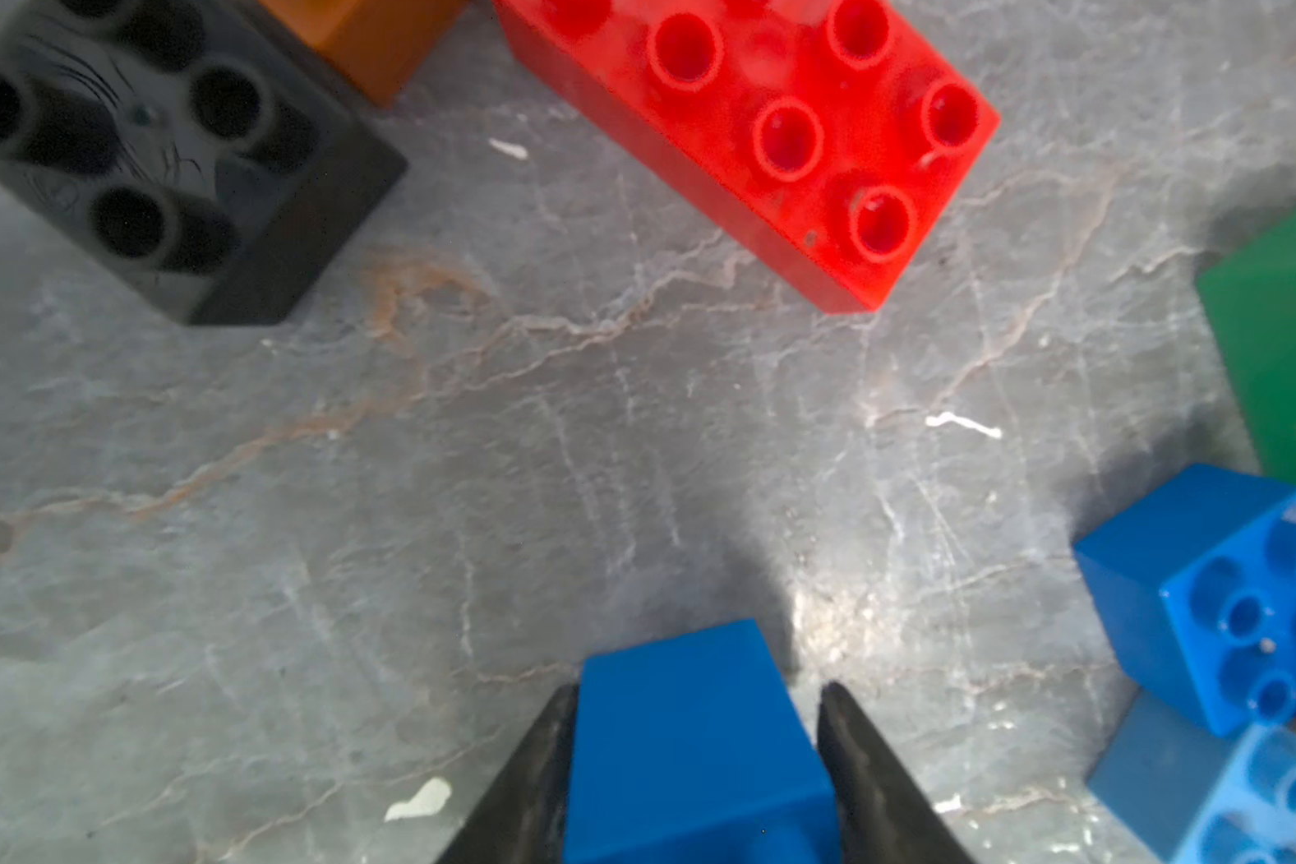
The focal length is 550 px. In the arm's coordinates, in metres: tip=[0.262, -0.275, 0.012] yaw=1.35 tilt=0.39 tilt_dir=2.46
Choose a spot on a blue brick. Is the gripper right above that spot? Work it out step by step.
Blue brick: at (689, 777)
Where the gripper would land: (690, 682)
Offset right in the picture: about -0.005 m
Offset up in the picture: about 0.008 m, after correcting for the viewing angle (in raw pixels, the point is below the landing spot)
Picture right, in the arm's axes = (cos(yaw), sin(yaw)) = (cos(1.35), sin(1.35)) = (0.219, 0.976)
Picture up, in the arm's axes = (-sin(yaw), cos(yaw)) = (-0.976, 0.219)
Move = offset right * picture right + offset up * picture up = -0.005 * (0.219, 0.976) + 0.008 * (-0.976, 0.219) = (-0.009, -0.003) m
New position = tip + move = (0.262, -0.275) + (-0.009, -0.003) = (0.253, -0.278) m
Distance to move = sqrt((-0.009)^2 + (-0.003)^2) = 0.009 m
Lined up (within 0.02 m)? 0.009 < 0.02, so yes
